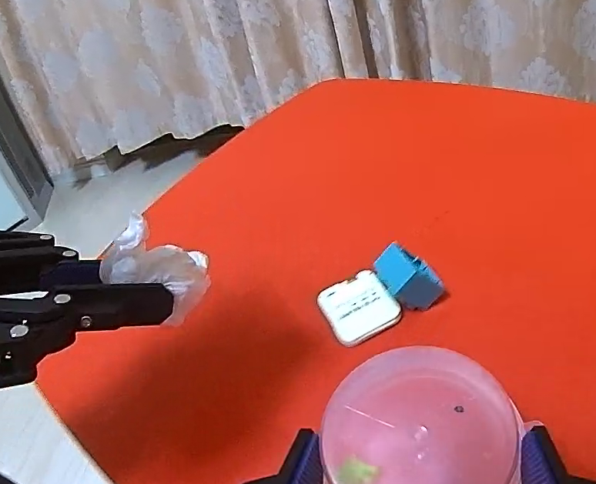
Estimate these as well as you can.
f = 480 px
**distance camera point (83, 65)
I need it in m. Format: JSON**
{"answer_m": 1.496}

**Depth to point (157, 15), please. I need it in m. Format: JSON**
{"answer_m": 1.316}

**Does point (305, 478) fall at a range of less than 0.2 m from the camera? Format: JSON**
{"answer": true}

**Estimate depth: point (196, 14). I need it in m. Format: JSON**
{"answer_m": 1.271}

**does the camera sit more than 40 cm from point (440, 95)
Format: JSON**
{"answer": true}

